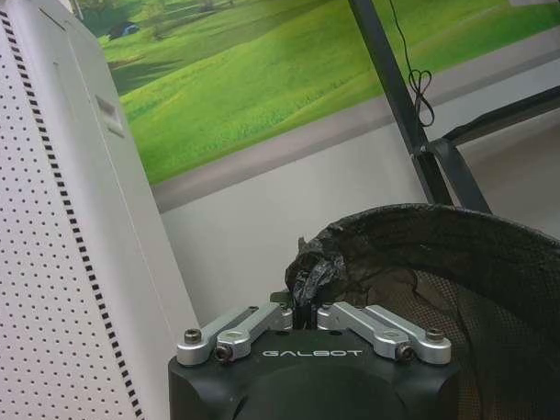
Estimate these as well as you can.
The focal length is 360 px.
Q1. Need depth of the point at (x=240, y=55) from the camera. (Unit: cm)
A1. The point at (x=240, y=55) sits about 103.5 centimetres away.

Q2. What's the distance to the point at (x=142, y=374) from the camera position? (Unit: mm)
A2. It's 499 millimetres away.

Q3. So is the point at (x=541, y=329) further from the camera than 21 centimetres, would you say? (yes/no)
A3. yes

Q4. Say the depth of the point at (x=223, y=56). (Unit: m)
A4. That's 1.038 metres.

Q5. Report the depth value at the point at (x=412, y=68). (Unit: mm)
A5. 1005 millimetres, roughly.

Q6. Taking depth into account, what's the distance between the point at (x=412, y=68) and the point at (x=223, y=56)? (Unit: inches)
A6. Approximately 21.0 inches.

